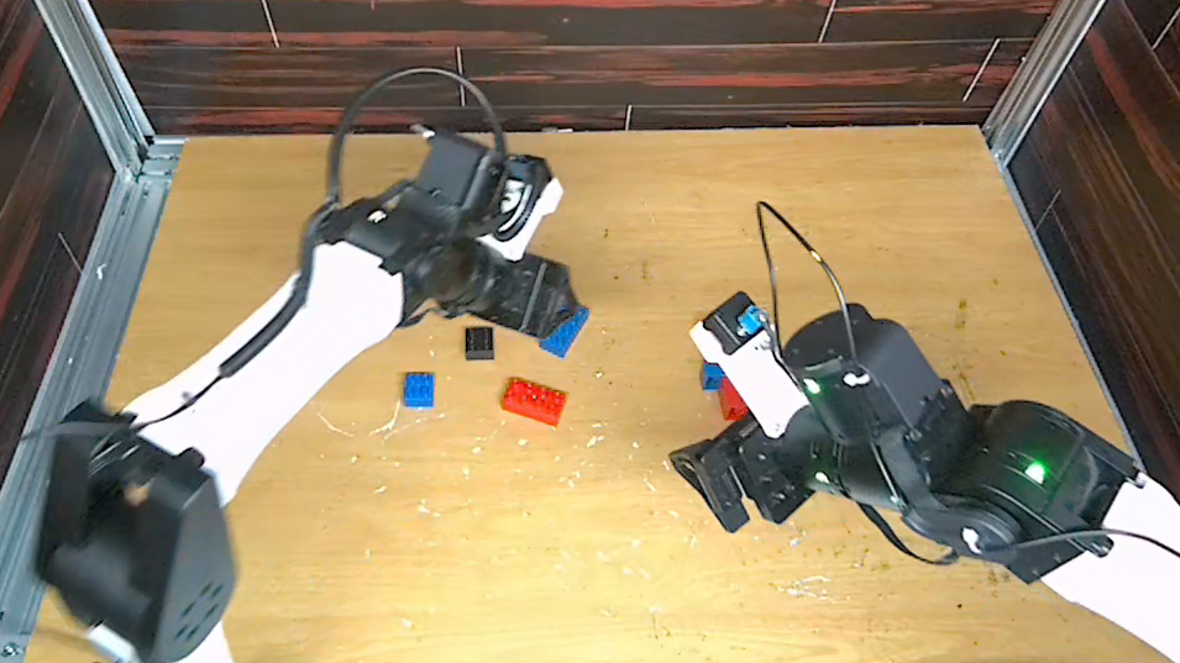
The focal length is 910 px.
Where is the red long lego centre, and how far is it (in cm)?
(524, 398), 96.7 cm
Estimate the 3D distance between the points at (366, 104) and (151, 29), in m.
0.504
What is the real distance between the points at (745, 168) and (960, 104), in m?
0.309
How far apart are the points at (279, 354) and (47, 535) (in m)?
0.148
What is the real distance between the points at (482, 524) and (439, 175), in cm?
40.7
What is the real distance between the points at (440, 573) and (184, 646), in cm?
41.4
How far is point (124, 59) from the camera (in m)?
1.160
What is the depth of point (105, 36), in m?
1.123
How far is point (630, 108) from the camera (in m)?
1.226
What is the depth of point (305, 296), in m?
0.553
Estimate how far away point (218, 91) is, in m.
1.192
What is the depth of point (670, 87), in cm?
118.9
